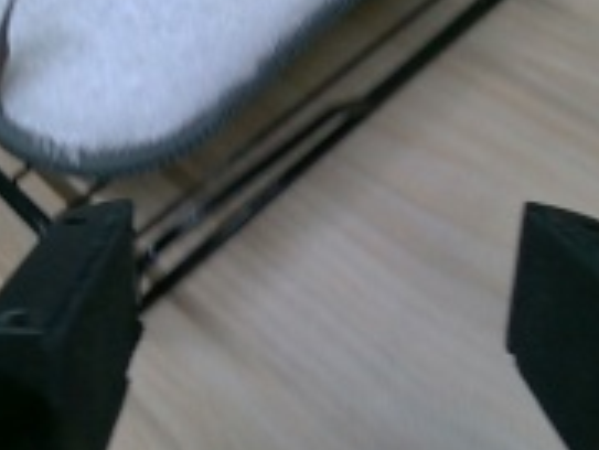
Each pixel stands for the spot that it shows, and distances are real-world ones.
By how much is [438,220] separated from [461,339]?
3.6cm

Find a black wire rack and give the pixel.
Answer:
(282, 177)

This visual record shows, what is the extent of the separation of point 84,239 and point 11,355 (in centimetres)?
2.2

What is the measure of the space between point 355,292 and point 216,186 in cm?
5.3

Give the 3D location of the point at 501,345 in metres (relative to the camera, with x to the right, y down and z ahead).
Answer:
(0.051, 0.031, 0.189)

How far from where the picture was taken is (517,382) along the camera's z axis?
0.184 meters

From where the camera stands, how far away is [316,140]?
0.223 m

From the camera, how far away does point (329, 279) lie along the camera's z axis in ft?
0.652

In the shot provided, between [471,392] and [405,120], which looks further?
[405,120]

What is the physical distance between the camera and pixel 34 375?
6.7cm

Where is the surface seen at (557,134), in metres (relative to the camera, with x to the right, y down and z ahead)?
(0.078, -0.028, 0.223)

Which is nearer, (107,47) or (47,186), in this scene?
(107,47)

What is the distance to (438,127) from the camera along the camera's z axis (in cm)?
22.5

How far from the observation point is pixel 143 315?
0.635 ft

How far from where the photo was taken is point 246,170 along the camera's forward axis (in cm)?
21.7

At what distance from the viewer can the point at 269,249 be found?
20.4 cm

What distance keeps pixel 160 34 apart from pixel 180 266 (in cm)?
6.3

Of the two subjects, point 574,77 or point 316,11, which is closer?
point 316,11
